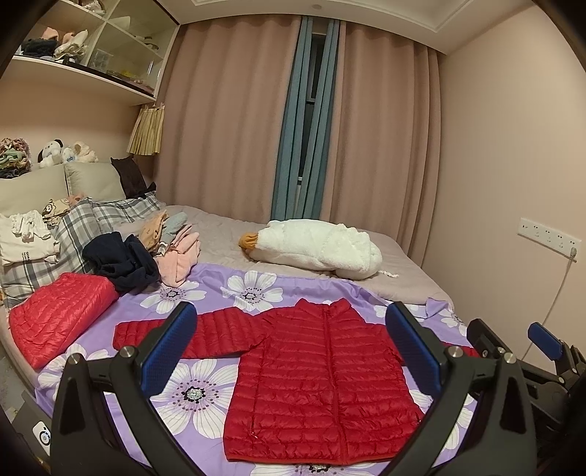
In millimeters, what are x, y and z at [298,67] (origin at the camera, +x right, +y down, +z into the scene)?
(37, -1286, 1307)

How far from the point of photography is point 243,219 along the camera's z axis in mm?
1661

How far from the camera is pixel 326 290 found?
2.717 ft

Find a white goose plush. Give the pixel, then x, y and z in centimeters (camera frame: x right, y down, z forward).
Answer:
[315, 249], at (8.8, 3.4, 92.1)

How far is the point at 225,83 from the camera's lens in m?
1.360

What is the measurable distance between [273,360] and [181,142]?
1.655 meters

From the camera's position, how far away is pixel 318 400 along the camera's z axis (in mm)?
377

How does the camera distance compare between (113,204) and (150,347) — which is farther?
(113,204)

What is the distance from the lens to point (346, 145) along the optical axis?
4.852 feet

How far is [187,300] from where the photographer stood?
2.281 ft

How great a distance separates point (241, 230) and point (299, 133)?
2.602 feet

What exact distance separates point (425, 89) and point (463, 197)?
0.932 m

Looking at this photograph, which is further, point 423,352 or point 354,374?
point 354,374

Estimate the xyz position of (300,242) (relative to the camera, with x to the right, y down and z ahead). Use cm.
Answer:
(2.9, 0.7, 93.6)

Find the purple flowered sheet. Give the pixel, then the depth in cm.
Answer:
[205,399], 36.0 cm

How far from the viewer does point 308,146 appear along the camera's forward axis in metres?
1.489

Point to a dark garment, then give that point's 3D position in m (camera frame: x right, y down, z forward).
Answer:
[121,264], at (-0.629, 0.084, 0.644)

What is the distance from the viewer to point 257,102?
1414 millimetres

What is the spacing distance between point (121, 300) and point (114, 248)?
0.225 meters

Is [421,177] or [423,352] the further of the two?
[421,177]

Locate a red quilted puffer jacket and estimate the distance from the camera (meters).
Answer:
[322,381], 0.424 meters
